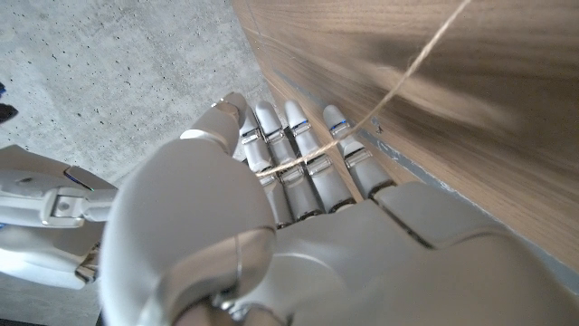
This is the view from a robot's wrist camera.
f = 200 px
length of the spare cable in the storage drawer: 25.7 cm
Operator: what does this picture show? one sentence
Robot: A close-up of a grey robot hand with a thin tan string across its fingers, next to a wood-grain surface.
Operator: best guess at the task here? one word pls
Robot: Pulling
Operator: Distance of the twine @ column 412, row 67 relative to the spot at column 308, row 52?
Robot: 18.8 cm.
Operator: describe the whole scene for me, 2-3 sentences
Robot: A silver-grey robot hand fills much of the view, with a thin tan string running across its fingers and up toward the top right. Part of what looks like another robot hand shows at the left edge. Behind them are a wood-grain surface on the right and a mottled grey surface on the left.
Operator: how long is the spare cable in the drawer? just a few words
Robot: 25.7 cm long
